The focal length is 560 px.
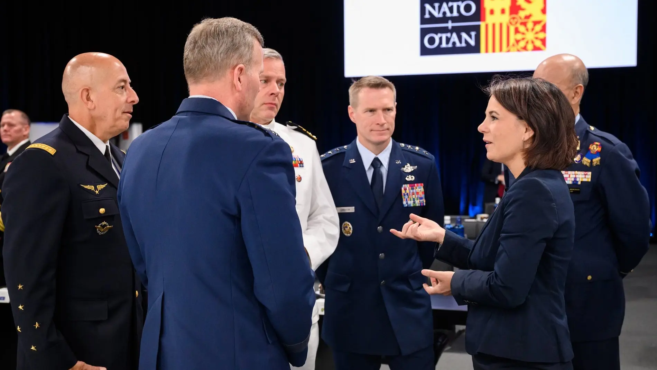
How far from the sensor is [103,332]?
6.00 ft

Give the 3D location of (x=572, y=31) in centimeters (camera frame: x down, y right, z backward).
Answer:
(-173, 275, -629)

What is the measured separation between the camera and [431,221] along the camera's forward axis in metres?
1.96

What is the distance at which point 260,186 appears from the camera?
1271 mm

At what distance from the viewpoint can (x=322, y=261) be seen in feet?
7.19

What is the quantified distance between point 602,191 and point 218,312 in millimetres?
1542

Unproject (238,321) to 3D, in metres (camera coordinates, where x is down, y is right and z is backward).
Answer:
(0.31, -0.21, -1.29)

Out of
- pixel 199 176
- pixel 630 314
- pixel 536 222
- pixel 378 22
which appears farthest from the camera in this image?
pixel 378 22

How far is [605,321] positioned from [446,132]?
25.3 feet

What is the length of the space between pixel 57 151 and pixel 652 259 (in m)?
7.93

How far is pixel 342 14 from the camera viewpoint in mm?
9172

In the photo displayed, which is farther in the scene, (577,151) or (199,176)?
(577,151)

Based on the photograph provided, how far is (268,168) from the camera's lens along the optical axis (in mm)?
1293

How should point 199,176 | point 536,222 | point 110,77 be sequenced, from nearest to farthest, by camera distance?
1. point 199,176
2. point 536,222
3. point 110,77

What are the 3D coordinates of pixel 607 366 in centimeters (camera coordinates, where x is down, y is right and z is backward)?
(67, 104, -208)

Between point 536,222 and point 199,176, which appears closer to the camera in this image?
point 199,176

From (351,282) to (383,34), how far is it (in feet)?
16.5

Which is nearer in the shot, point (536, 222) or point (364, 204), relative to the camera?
point (536, 222)

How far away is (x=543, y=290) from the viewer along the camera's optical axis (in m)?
1.57

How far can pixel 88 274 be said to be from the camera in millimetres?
1818

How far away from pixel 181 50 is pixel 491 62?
17.7ft

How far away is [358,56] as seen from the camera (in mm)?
6973

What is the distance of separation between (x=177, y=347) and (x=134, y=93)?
3.95ft
